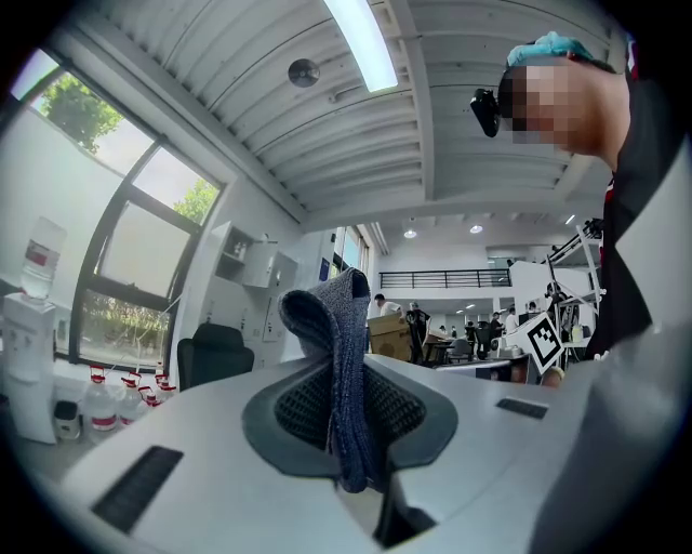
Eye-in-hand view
larger camera distance the surface at <212, 148> or the chair at <214, 355>:
The surface at <212, 148>.
the surface at <389, 182> depth:
6.3ft.
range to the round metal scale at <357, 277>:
Round metal scale not visible.
